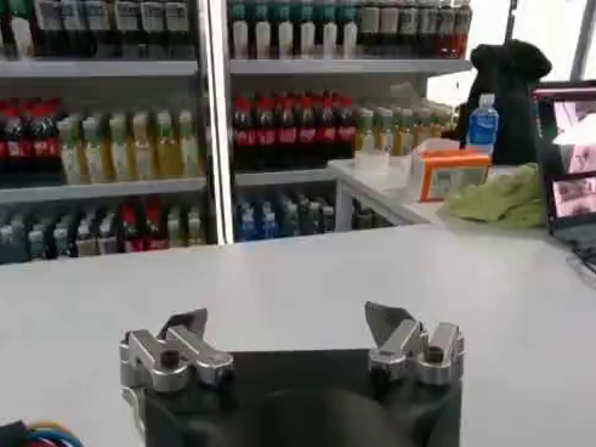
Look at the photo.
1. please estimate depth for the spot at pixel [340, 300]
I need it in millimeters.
Approx. 467 millimeters.
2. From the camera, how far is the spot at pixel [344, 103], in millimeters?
Approx. 1416 millimeters.
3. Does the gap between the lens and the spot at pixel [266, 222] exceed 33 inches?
Yep.
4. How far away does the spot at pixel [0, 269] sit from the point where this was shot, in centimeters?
Approx. 52.4 centimeters.
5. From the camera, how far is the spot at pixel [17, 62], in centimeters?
Approx. 109.7 centimeters.
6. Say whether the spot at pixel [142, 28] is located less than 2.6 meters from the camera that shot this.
Yep.
